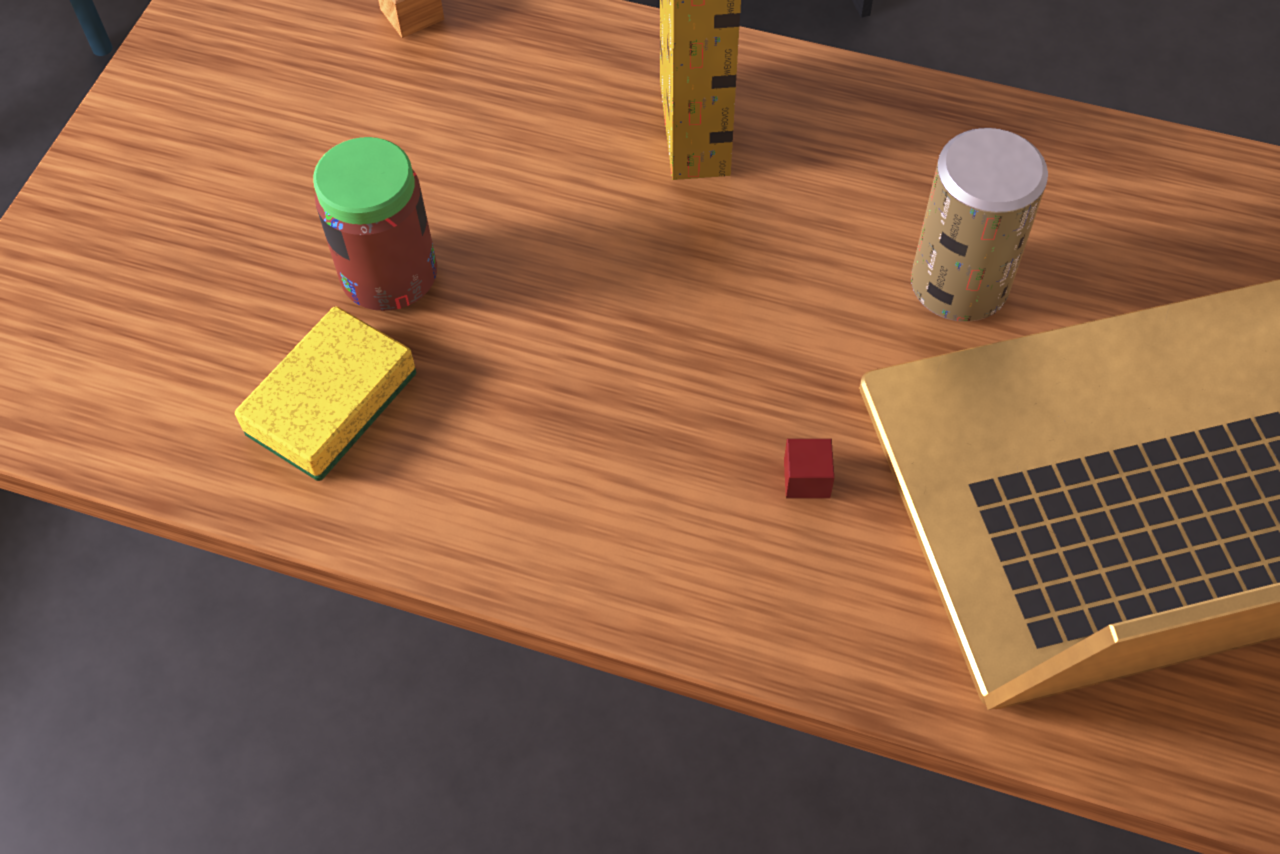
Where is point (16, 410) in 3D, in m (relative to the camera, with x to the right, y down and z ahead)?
(-0.404, -0.011, 0.956)

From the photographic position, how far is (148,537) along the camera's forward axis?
1.70 metres

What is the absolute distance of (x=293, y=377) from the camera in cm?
93.3

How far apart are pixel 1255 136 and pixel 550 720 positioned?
4.025 ft

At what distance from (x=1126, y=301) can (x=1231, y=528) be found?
180mm

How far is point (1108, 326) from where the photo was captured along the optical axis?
0.96 meters

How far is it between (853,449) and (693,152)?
24.4 cm

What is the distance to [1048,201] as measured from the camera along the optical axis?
103.3cm

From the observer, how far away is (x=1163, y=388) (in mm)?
939

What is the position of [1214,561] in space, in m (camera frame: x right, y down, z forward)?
(0.340, 0.080, 0.875)

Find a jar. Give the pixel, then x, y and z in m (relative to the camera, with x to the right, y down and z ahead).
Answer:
(375, 223), at (-0.164, -0.126, 0.915)

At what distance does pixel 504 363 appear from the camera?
97.0cm

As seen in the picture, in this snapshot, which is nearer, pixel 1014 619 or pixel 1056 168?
pixel 1014 619

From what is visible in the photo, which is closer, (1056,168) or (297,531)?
(297,531)

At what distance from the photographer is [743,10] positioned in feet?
6.94

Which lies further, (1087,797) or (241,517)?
(241,517)

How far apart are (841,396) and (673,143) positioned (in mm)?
214

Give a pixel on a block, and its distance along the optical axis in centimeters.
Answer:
(808, 468), 89.5 centimeters

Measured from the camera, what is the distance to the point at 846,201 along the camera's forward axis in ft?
3.40
